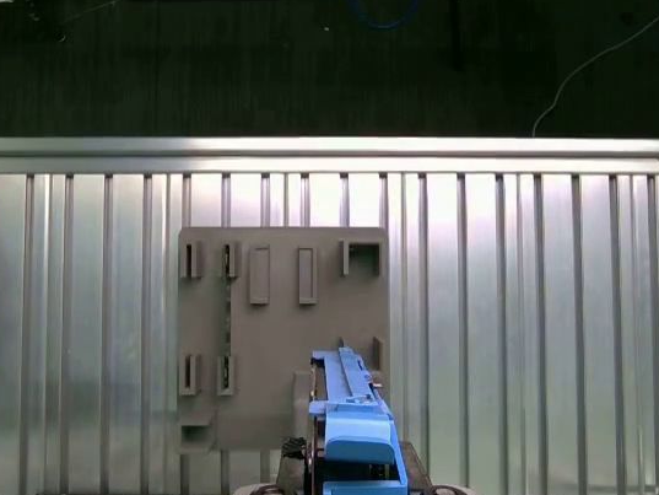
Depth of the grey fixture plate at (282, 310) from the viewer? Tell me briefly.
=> 19 inches or so.
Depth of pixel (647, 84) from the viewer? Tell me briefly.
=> 54 inches or so.
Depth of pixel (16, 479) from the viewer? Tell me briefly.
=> 18 inches or so.
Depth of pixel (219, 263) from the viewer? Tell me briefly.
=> 19 inches or so.
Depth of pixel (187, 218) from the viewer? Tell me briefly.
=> 19 inches or so.
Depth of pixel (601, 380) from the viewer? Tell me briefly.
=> 19 inches or so.
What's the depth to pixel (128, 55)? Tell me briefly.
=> Approximately 51 inches.
